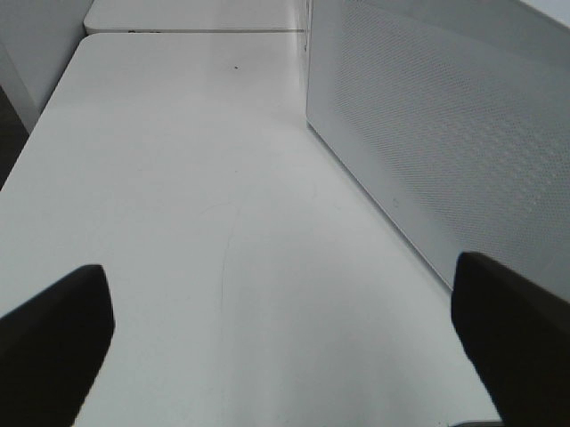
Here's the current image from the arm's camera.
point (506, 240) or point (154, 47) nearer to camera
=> point (506, 240)
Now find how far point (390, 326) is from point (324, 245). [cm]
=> 9.6 cm
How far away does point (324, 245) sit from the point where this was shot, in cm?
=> 43.0 cm
